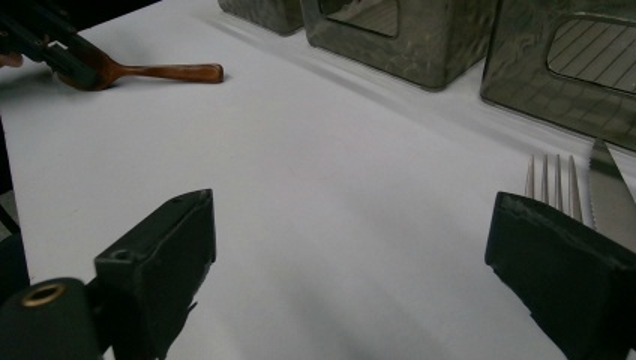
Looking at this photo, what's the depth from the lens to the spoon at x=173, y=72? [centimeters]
Close to 30.3 cm.

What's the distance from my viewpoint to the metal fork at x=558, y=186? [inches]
6.2 in, roughly.

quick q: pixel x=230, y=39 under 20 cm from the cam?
no

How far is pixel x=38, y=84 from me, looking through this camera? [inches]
Around 14.5 in.

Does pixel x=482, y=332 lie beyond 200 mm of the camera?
no

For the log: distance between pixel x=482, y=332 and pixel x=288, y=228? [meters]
Roughly 0.098 m in a straight line.

